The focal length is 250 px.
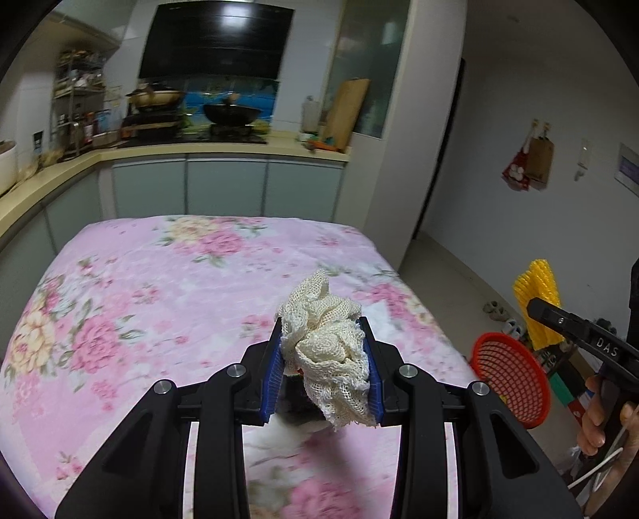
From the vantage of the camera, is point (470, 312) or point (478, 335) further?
point (470, 312)

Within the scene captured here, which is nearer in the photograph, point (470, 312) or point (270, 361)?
point (270, 361)

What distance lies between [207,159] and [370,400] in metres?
1.06

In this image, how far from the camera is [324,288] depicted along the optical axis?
0.374 ft

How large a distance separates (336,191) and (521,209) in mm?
1494

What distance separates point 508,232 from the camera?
1.53 metres

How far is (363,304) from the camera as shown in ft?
1.12

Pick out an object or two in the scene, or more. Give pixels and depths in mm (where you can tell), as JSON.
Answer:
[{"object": "crumpled cream foam net", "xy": [326, 347]}, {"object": "yellow net", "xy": [537, 292]}, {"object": "pink floral tablecloth", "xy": [160, 303], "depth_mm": 264}, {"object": "kitchen counter", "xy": [223, 147], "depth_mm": 888}, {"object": "basket", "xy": [509, 383], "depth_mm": 345}]

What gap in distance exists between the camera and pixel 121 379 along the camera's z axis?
168 millimetres

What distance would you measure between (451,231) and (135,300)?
7.875 feet

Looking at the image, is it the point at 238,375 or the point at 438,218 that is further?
the point at 438,218

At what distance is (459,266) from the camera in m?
2.02

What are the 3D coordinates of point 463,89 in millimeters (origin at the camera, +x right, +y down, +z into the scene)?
(1371, -1672, 1581)

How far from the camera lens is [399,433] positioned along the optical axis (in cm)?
18.9

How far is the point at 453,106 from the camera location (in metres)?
1.70

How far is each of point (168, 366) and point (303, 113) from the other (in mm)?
1560

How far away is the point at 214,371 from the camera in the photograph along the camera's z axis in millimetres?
215

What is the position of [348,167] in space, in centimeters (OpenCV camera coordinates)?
(14.0, -47.1, 111.7)
